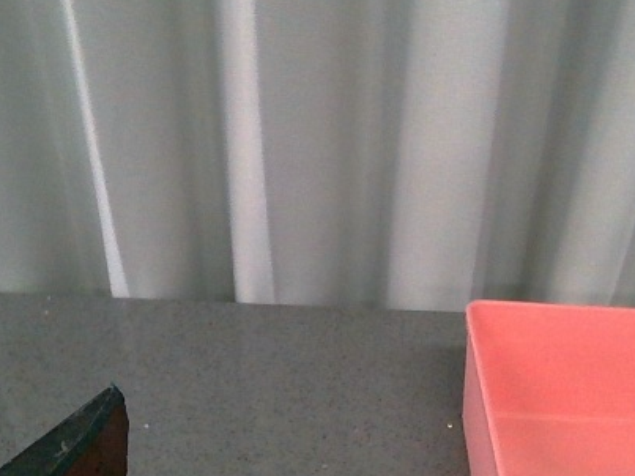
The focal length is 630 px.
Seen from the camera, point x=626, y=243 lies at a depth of 0.601 m.
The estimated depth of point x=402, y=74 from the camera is 0.569 m.
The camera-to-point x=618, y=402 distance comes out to 0.505 m.
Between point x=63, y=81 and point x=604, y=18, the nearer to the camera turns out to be point x=604, y=18.
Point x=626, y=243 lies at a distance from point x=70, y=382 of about 0.534 m.
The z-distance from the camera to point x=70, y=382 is 0.548 m.
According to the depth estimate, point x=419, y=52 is 0.550 m from the camera.
